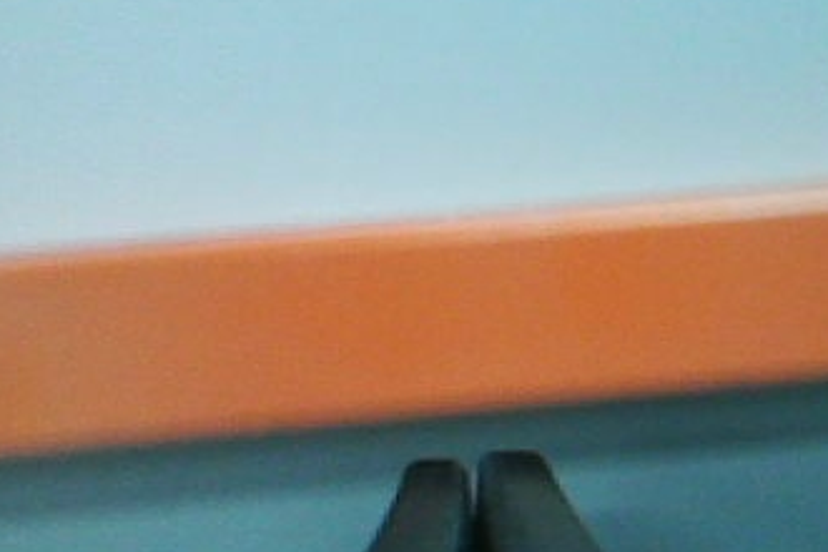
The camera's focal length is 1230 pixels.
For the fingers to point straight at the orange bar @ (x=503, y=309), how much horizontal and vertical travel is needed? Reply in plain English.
The alignment correction needed for the orange bar @ (x=503, y=309) in the gripper's frame is 0.4 centimeters right and 0.4 centimeters up.
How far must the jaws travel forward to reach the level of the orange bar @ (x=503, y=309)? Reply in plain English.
Projected onto the approach axis, the distance from the fingertips to the orange bar @ (x=503, y=309) comes to 4.2 centimeters.
